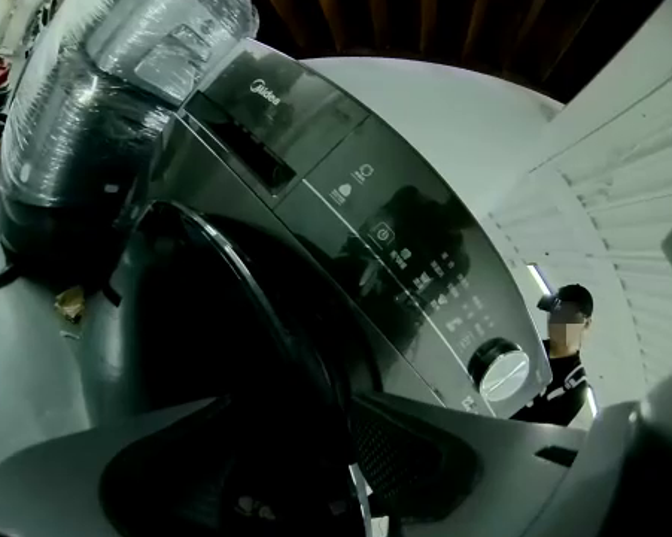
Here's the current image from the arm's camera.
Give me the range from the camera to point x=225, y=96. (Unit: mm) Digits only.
202
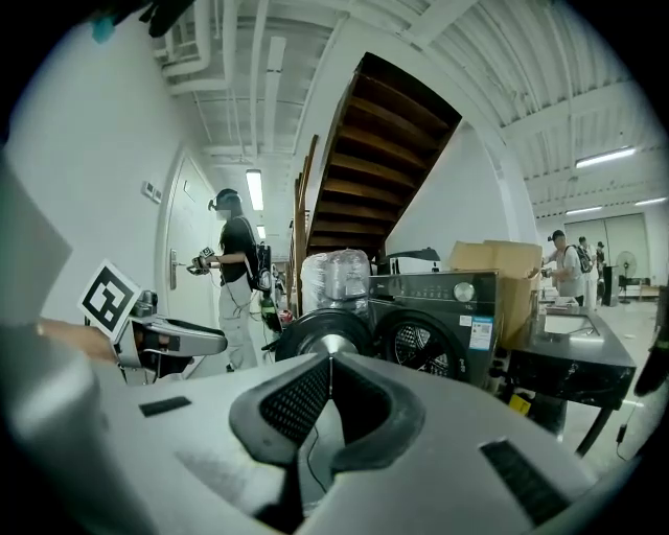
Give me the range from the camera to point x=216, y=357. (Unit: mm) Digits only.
1395
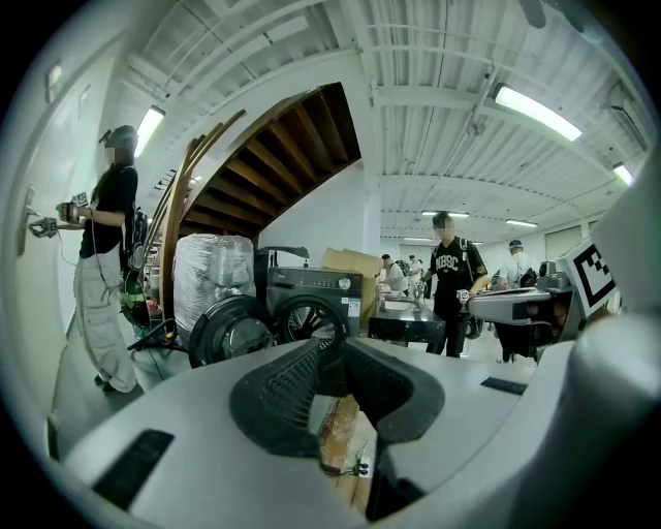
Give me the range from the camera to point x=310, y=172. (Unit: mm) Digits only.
1909
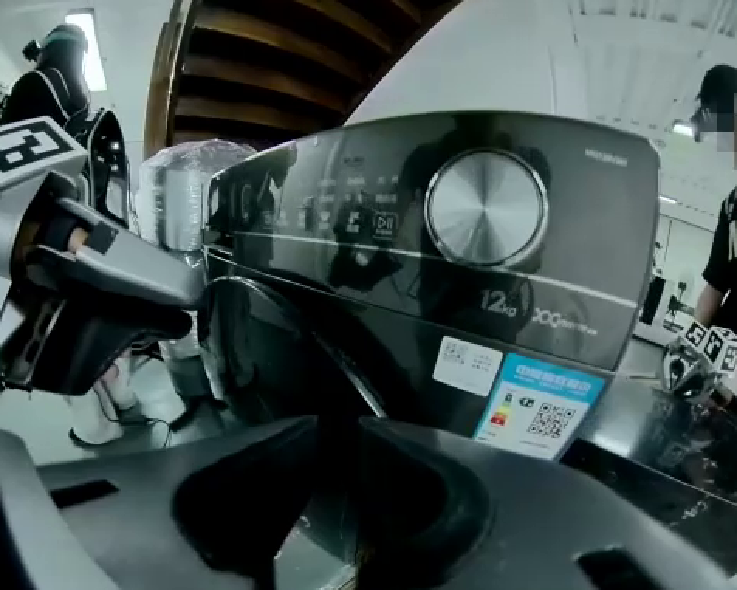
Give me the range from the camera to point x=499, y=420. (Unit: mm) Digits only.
134
